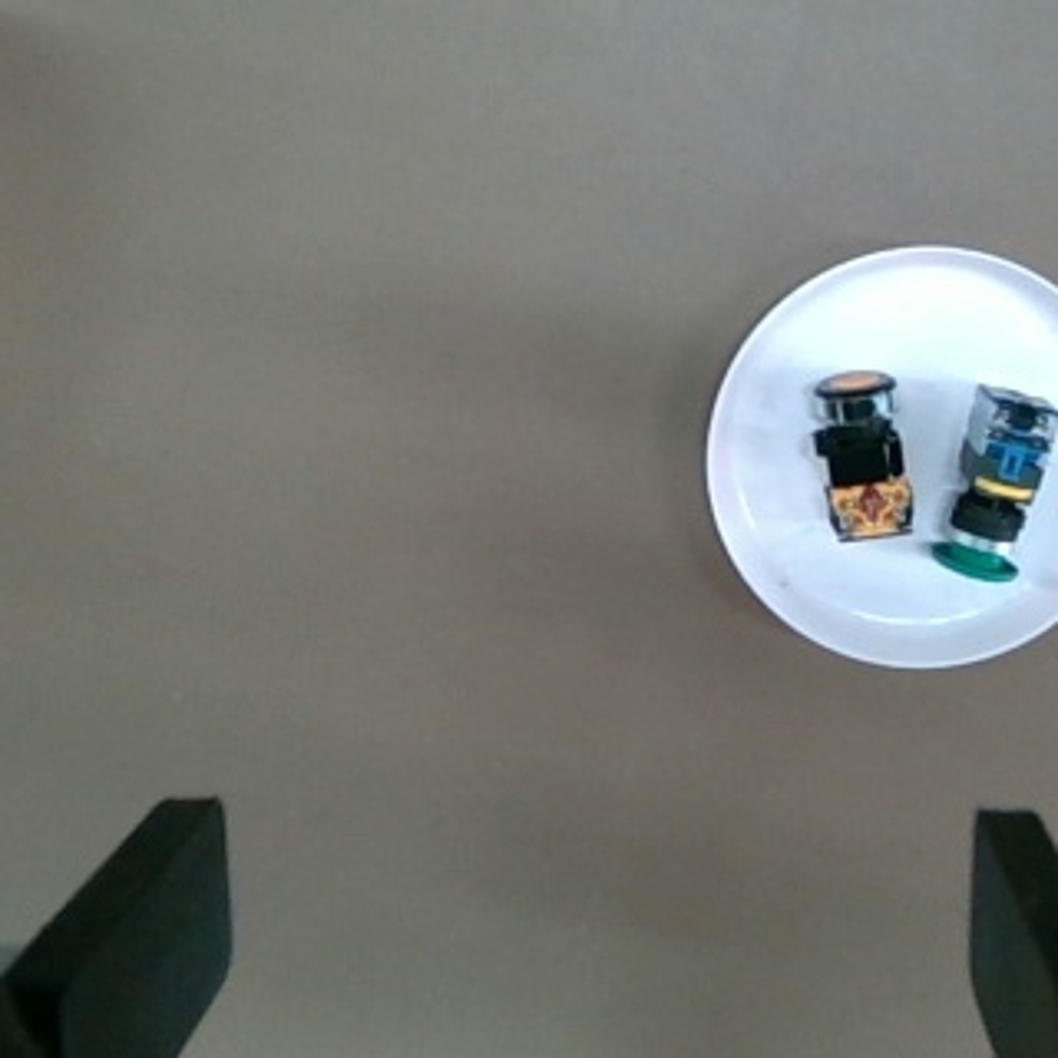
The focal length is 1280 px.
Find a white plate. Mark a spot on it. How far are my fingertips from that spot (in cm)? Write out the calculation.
Where the fingertips would meet: pixel (611, 841), depth ≈ 16.4 cm
White plate: pixel (934, 319), depth ≈ 55.3 cm
Forward = object depth − fingertip depth = 55.3 − 16.4 = 38.9 cm
Right of the fingertips ≈ 11.4 cm
Down from the fingertips ≈ -8.4 cm
Total distance = √(forward² + right² + down²) = √(38.9² + 11.4² + (-8.4)²) = 41.4 cm
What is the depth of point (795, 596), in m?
0.573
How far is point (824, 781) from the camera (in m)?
0.597
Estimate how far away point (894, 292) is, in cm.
55.1
